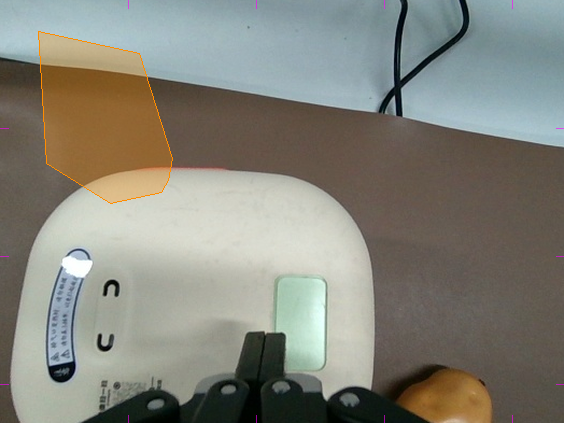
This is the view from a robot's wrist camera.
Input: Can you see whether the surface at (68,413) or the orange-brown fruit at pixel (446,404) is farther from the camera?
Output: The orange-brown fruit at pixel (446,404)
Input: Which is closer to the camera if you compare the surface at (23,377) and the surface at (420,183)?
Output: The surface at (23,377)
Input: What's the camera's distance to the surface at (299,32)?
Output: 45.0 centimetres
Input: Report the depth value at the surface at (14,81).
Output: 44.8 centimetres
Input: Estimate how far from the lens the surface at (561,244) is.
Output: 38.3 centimetres
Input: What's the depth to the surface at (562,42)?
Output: 43.1 centimetres
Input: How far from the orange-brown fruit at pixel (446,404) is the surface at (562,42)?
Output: 39.3 centimetres
